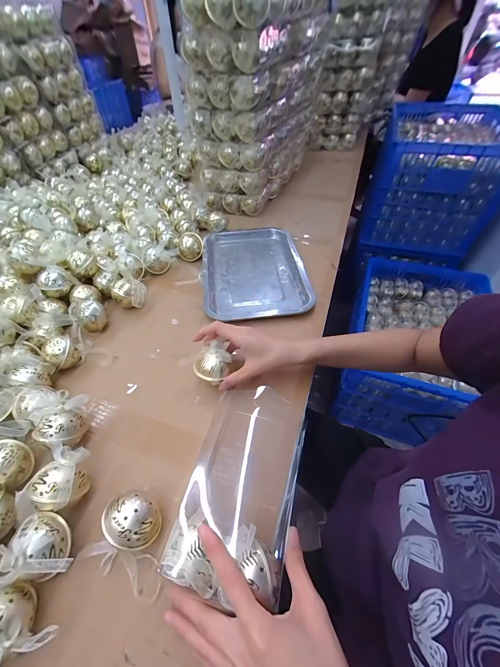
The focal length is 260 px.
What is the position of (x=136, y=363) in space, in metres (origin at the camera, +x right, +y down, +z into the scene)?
(-0.197, 0.055, 0.430)

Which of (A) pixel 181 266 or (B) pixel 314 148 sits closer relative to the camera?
(A) pixel 181 266

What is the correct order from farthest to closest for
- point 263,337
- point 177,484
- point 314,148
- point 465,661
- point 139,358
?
point 314,148
point 139,358
point 263,337
point 177,484
point 465,661

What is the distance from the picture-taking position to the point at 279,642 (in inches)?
6.91

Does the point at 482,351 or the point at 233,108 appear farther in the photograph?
the point at 233,108

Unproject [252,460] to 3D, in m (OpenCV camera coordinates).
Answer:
(0.001, 0.165, 0.320)

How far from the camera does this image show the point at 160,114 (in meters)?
1.459

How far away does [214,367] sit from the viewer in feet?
1.189

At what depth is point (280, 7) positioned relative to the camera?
1.782ft

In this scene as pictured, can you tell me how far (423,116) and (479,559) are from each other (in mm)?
2241

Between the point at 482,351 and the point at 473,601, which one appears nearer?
the point at 473,601

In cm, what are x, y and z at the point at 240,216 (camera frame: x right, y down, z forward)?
(-3.4, -33.3, 78.9)

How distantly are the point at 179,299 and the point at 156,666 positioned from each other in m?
0.500

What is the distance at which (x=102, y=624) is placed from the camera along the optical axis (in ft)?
0.712

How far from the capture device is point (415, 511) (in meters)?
0.245

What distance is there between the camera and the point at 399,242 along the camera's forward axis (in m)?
1.402

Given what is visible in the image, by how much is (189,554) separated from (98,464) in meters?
0.181

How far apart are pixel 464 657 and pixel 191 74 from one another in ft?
3.053

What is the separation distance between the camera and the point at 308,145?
114.7 centimetres

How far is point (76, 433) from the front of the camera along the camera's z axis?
1.022 ft

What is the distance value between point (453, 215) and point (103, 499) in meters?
1.603

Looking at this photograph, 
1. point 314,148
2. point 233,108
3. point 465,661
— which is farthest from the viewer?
point 314,148

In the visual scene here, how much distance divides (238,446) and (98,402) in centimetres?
22.5
